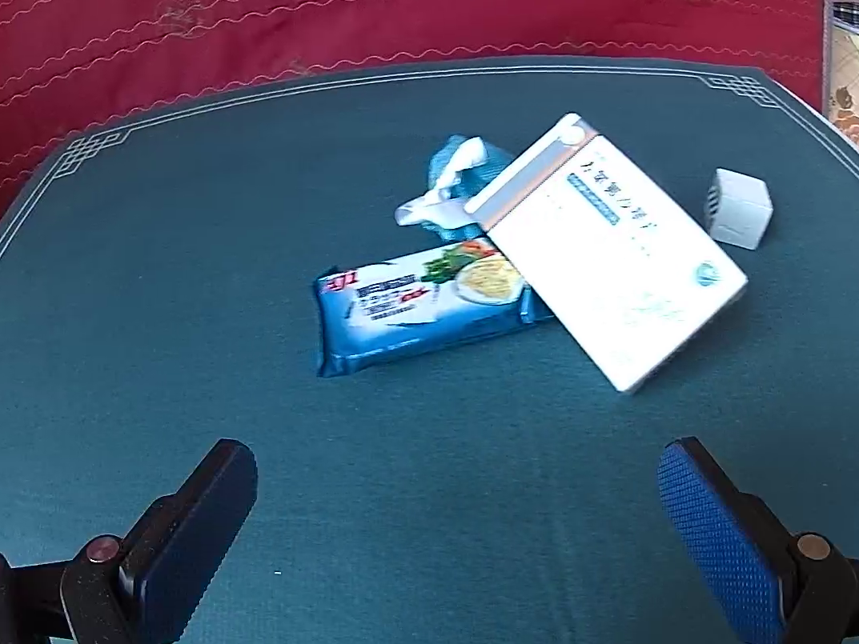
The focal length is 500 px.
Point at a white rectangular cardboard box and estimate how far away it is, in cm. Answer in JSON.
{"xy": [610, 249], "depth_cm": 18.0}
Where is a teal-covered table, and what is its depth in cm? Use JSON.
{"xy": [458, 498], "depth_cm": 15.9}
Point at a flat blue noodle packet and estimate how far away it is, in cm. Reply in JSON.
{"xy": [410, 309], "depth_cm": 18.9}
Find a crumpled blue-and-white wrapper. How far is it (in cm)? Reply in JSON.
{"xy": [458, 177], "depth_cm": 21.5}
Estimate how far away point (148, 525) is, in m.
0.071
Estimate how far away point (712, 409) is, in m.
0.179
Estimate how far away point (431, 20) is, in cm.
48.3
